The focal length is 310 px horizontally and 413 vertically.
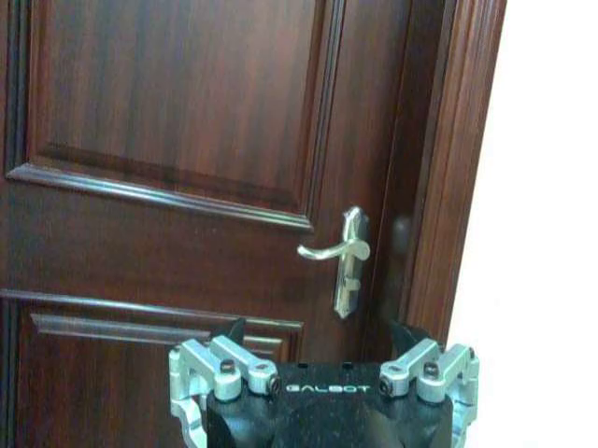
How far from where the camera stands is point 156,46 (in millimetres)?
473

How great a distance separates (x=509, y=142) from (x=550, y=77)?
103mm

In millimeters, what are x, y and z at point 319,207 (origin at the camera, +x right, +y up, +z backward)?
(24, 26, -553)

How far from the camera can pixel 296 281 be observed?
56.2cm

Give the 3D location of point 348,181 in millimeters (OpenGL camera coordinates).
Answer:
(77, 61, -555)

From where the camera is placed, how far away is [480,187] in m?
0.49

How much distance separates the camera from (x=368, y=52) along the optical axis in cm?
53.3

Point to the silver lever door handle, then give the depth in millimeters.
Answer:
[353,249], 539 millimeters

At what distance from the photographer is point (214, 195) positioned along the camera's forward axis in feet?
1.69

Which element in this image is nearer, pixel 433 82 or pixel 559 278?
pixel 433 82

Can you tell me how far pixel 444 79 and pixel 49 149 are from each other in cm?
60.2

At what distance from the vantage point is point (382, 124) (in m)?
0.55

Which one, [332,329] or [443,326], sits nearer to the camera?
[443,326]

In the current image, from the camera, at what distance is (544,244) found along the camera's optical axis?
1.701 ft

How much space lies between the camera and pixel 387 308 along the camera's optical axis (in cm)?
53.1

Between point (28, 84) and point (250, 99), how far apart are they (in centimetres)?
32.5

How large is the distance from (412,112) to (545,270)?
30.8 cm
